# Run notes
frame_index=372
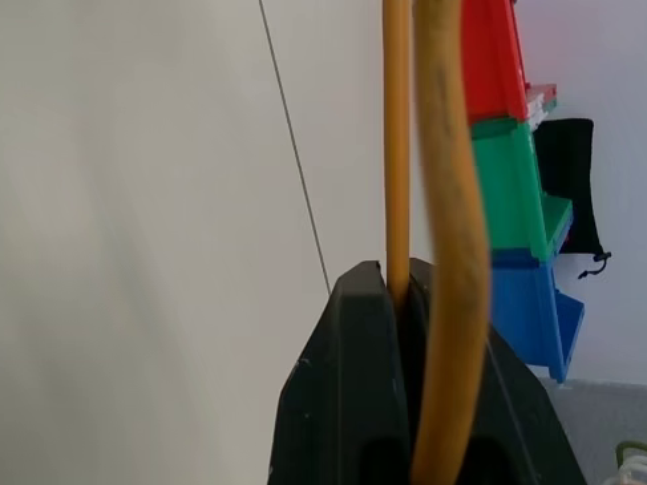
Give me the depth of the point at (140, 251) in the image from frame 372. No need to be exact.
21 centimeters
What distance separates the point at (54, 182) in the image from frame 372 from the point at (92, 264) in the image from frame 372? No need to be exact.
3 centimeters
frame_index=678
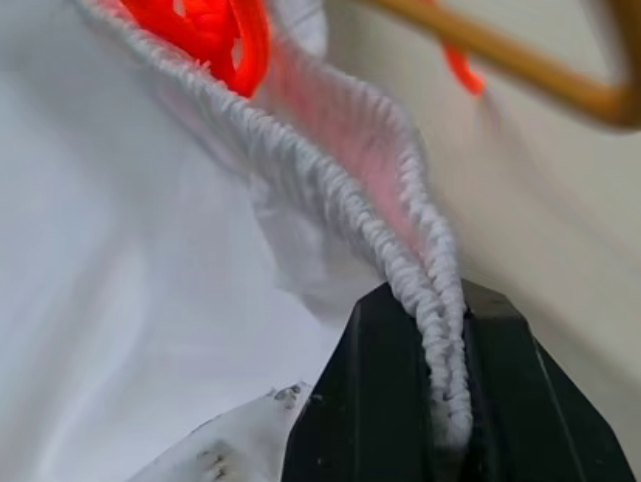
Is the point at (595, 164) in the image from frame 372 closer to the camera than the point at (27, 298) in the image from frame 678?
No
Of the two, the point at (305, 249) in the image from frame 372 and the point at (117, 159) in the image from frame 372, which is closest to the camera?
The point at (117, 159) in the image from frame 372
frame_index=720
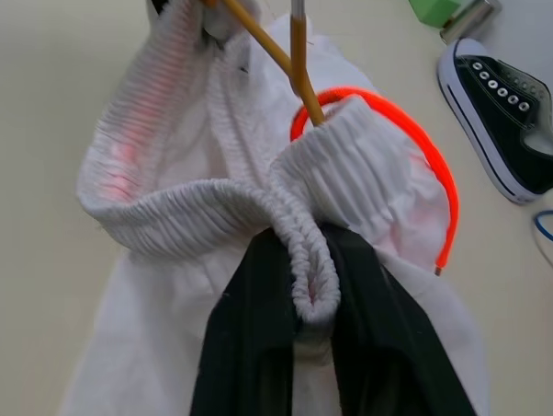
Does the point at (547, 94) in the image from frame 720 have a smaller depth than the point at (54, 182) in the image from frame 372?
No
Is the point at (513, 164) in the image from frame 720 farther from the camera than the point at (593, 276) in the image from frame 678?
Yes
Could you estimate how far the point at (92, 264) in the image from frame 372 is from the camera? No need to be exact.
19 centimeters
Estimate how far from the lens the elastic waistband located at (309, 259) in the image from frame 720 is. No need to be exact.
7 centimeters
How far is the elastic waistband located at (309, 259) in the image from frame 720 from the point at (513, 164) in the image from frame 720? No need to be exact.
46 centimeters
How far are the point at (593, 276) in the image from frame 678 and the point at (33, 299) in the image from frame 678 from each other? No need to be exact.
16 centimeters
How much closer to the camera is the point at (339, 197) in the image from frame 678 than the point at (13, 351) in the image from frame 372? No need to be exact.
8 centimeters
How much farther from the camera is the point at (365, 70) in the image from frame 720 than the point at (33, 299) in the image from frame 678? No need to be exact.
28 centimeters
